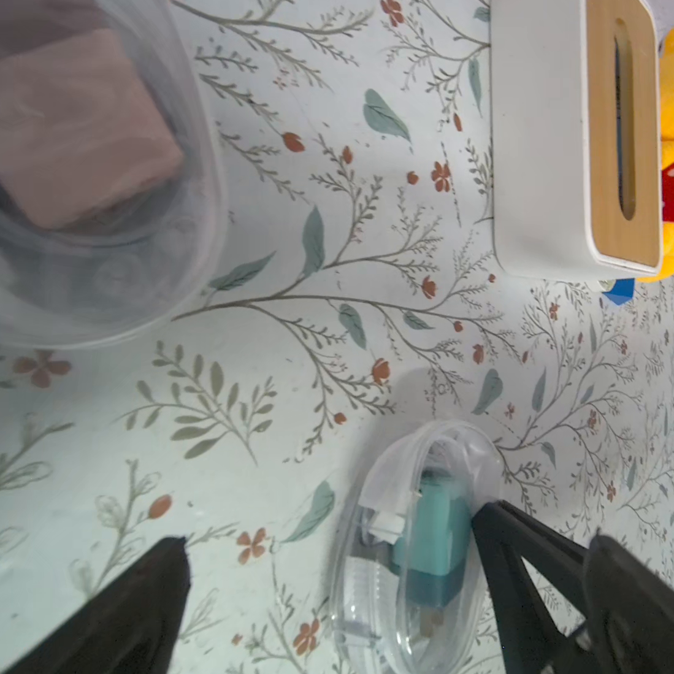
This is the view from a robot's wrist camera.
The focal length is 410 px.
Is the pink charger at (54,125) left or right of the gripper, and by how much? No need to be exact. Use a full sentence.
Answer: To be in line with the pink charger at (54,125), the fingertips should slide 8 cm to the left.
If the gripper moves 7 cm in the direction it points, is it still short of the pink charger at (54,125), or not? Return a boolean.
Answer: false
